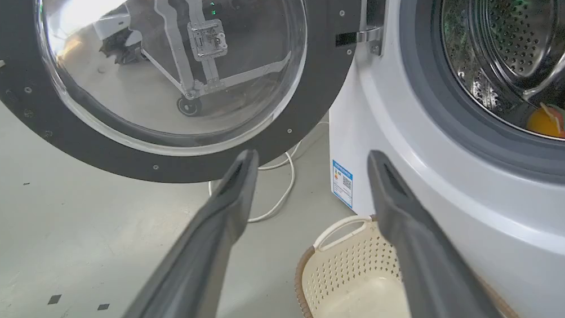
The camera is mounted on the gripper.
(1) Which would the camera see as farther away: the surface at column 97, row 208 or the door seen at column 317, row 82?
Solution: The surface at column 97, row 208, by depth.
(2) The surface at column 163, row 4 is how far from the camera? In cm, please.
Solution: Depth: 27.4 centimetres.
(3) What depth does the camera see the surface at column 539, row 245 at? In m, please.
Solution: Around 0.298 metres.
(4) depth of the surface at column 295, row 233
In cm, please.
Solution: Close to 67.3 centimetres.
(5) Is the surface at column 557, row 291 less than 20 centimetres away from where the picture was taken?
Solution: no
